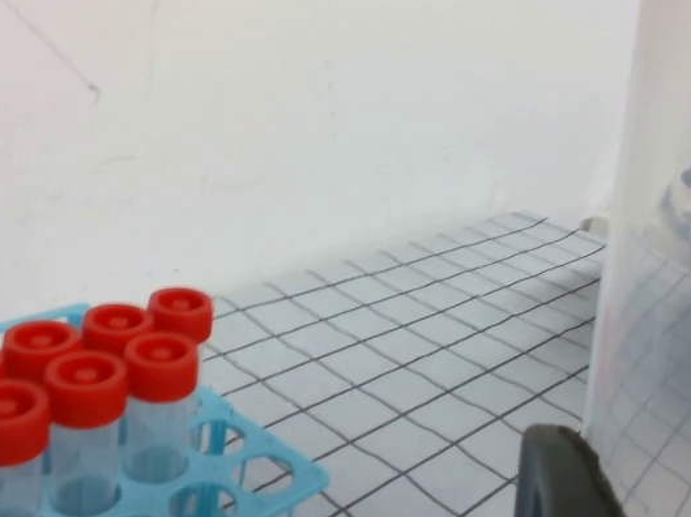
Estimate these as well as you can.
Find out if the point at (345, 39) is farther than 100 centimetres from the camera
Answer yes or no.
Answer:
no
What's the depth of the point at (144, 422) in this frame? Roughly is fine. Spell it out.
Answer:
thirty-one centimetres
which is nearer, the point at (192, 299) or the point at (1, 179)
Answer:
the point at (192, 299)
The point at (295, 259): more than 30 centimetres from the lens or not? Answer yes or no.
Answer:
yes
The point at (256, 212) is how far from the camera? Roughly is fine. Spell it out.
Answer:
sixty-five centimetres
